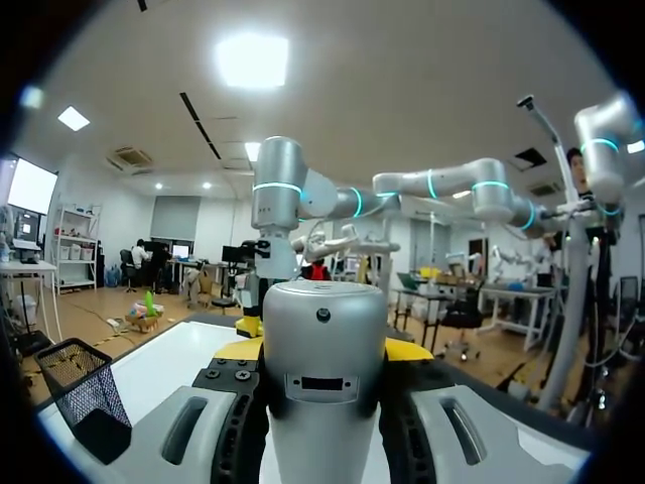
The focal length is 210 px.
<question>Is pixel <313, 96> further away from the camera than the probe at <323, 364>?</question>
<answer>yep</answer>
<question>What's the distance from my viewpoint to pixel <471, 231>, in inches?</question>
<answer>185 in</answer>
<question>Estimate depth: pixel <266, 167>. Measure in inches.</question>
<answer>15 in</answer>
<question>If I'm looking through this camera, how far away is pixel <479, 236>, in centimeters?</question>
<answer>453 cm</answer>
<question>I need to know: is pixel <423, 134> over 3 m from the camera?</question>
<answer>nope</answer>
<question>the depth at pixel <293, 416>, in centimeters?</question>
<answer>6 cm</answer>
